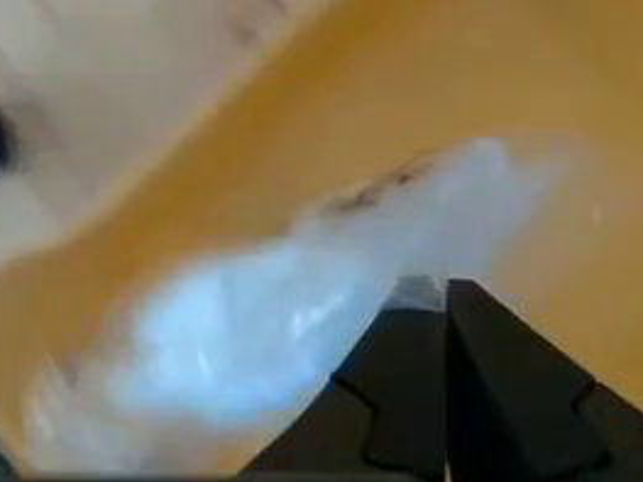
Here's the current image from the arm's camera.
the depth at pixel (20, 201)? 29.7 centimetres
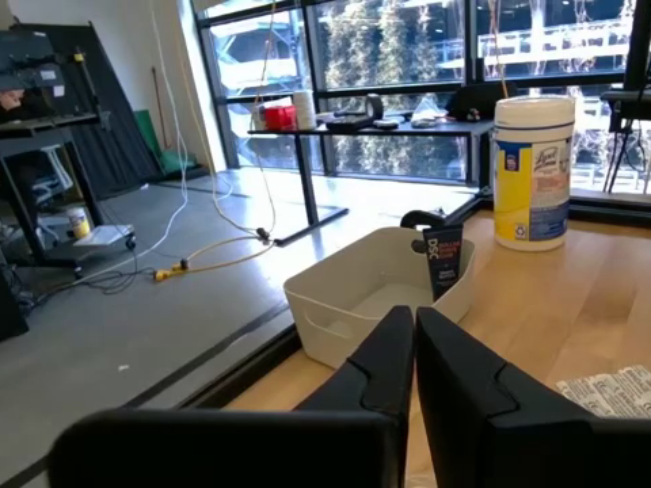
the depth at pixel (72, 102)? 300.1 centimetres
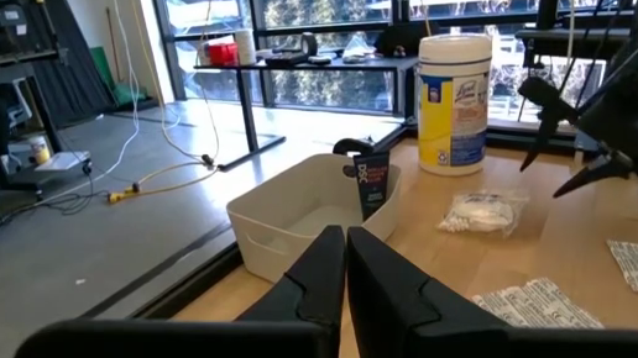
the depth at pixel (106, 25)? 463.9 centimetres
